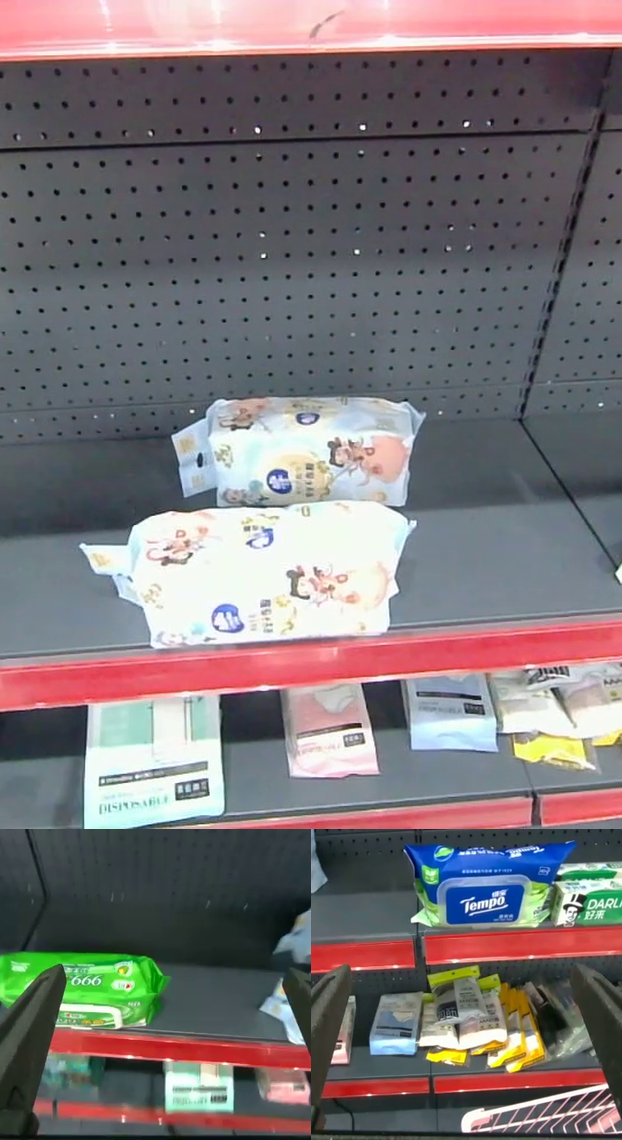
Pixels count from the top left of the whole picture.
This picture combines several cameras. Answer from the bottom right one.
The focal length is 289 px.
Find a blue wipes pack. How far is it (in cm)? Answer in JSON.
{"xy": [486, 882], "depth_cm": 33.7}
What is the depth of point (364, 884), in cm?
53.3
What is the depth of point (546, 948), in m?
0.401
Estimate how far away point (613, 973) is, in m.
0.830
